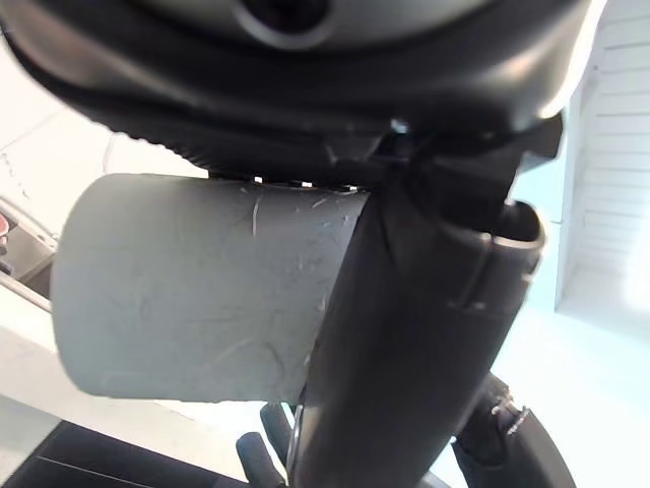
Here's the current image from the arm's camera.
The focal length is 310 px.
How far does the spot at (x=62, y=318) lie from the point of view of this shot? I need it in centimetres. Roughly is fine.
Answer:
7
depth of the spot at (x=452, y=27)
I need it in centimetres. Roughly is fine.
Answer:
4
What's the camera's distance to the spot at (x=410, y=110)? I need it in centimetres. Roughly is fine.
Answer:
5
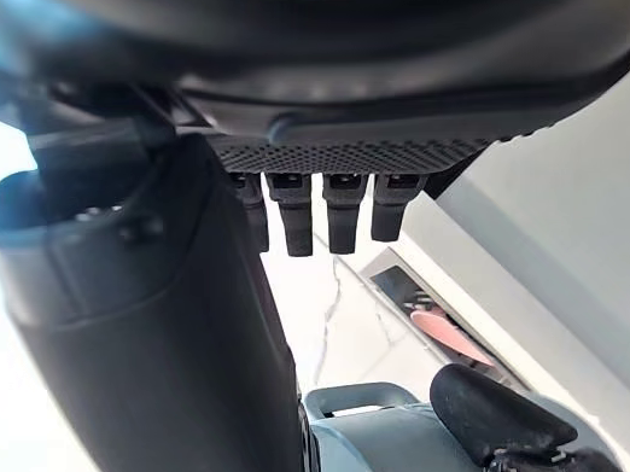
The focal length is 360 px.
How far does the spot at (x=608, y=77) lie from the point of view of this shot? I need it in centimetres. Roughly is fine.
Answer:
5
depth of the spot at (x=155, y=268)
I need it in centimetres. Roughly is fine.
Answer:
5
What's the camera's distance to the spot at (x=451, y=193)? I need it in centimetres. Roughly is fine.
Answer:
33
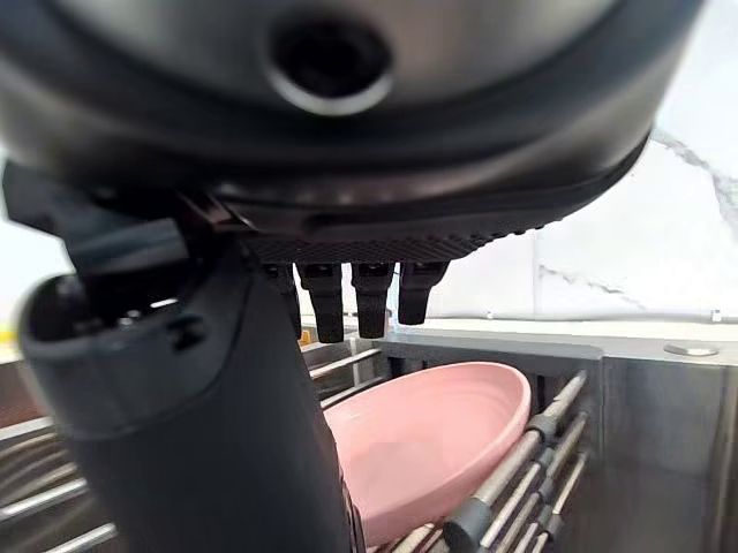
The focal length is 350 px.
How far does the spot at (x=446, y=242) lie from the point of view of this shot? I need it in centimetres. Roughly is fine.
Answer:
7
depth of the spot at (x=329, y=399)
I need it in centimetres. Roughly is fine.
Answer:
36
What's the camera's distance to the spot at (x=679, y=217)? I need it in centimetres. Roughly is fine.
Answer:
32
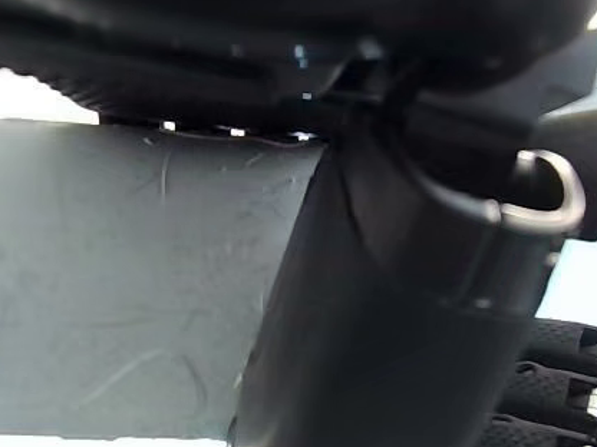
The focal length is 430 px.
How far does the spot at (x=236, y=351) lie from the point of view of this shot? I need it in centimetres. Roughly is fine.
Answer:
8
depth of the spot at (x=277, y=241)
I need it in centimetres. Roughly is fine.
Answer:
8
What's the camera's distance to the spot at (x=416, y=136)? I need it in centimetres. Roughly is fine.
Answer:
5
